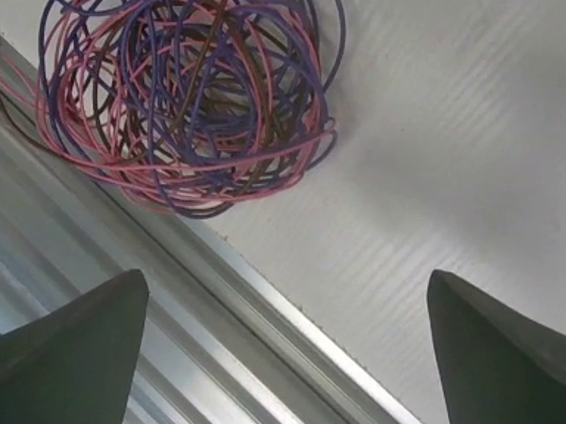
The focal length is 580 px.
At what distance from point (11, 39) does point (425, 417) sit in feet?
0.87

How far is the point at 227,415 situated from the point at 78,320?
185mm

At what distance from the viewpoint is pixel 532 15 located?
19.1 centimetres

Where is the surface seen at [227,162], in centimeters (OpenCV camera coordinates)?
(-2.0, -1.9, 21.4)

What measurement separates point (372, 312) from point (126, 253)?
126 millimetres

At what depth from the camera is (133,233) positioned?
0.924 feet

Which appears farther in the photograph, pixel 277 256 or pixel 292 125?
pixel 277 256

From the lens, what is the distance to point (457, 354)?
0.408 feet

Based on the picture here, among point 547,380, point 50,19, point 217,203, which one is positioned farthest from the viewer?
point 50,19

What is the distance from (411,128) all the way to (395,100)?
0.01m

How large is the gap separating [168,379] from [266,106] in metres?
0.15

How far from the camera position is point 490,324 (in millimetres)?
105

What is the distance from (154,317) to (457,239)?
6.01 inches

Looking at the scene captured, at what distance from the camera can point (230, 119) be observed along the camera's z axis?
0.23m

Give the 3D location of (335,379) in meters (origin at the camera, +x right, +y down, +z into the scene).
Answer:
(0.023, 0.073, 0.251)

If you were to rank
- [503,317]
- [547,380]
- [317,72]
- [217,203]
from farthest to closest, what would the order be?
[217,203] > [317,72] > [503,317] > [547,380]

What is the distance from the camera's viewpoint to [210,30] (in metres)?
0.20

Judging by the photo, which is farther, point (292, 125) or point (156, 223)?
point (156, 223)

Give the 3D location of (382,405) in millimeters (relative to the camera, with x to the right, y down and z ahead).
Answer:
(43, 83, 245)

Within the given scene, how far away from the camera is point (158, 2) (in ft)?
0.72

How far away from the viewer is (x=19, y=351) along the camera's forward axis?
9.3 centimetres

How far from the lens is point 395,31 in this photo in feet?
0.69

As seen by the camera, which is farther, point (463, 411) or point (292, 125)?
point (292, 125)
